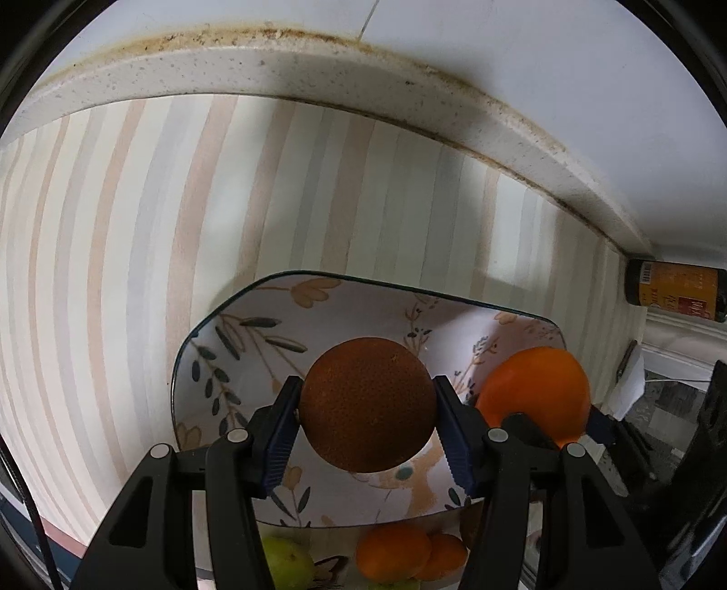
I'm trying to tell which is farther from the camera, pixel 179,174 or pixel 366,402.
pixel 179,174

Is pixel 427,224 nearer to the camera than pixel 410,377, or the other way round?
pixel 410,377

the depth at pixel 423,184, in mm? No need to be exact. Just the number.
150

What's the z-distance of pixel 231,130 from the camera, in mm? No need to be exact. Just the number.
115

